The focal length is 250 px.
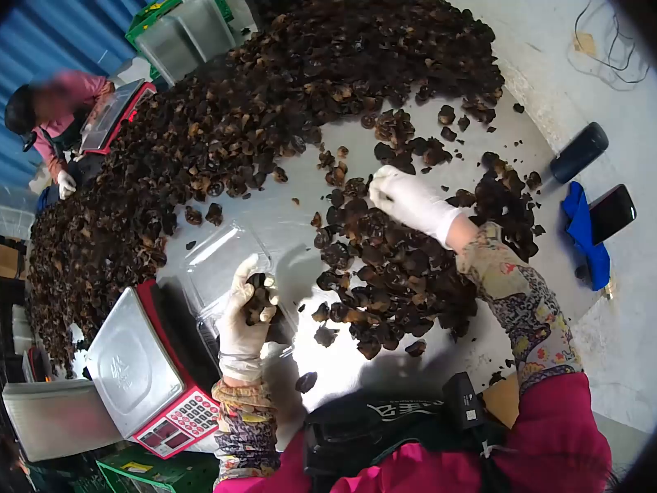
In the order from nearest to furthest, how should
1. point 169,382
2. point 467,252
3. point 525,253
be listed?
point 467,252 → point 169,382 → point 525,253

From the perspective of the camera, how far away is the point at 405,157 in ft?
1.433

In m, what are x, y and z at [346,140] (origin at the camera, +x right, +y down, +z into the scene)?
(0.039, -0.214, 0.476)

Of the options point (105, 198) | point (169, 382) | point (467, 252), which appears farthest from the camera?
point (105, 198)

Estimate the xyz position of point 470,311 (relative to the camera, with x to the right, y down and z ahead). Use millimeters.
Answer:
(232, 104, 353)

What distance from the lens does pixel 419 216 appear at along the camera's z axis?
0.304 meters

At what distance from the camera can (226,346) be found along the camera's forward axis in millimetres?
297

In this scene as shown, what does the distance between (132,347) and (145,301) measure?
0.305ft

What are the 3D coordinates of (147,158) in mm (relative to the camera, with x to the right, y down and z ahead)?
(-453, -227, 485)

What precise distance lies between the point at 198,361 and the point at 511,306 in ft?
1.807

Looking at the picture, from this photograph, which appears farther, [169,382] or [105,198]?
[105,198]

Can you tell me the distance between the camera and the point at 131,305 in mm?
345

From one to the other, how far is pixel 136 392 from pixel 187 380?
0.135m

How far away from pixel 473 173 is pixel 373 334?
0.353 m

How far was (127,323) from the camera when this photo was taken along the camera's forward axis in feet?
1.102

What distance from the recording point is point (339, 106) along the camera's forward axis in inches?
18.35

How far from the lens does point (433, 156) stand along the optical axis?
42.2 centimetres

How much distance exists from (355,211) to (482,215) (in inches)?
9.29

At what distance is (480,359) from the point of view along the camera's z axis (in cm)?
34.6

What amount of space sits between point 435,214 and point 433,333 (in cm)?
20.5

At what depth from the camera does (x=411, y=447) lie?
0.193m

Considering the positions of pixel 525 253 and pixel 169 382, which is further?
pixel 525 253
